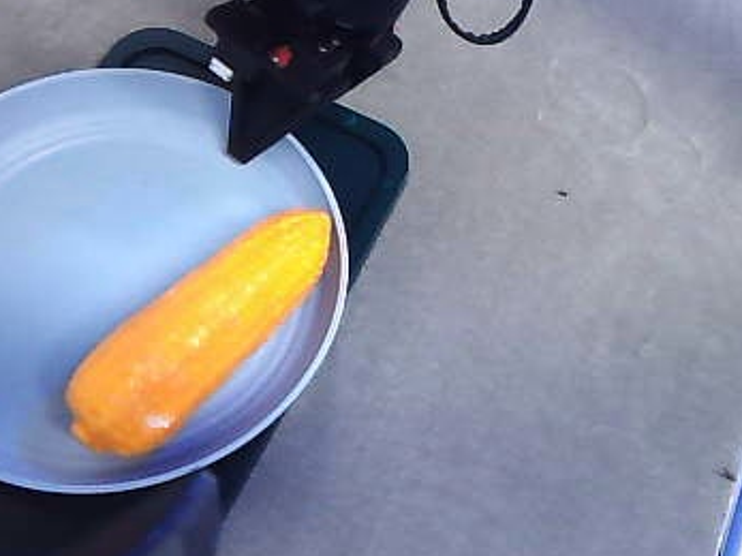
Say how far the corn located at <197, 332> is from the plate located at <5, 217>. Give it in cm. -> 12.5cm
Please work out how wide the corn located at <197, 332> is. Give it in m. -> 0.046m
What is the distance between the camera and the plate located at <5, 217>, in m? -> 0.451m
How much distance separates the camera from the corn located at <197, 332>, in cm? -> 40.2cm
